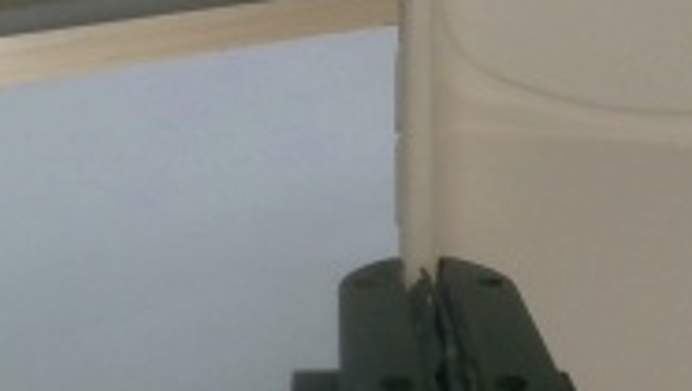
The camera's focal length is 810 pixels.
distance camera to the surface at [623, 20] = 189 millimeters.
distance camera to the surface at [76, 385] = 240 millimeters.
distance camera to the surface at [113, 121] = 371 millimeters.
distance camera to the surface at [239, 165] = 354 millimeters.
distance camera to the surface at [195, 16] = 519 millimeters.
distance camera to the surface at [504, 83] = 180 millimeters.
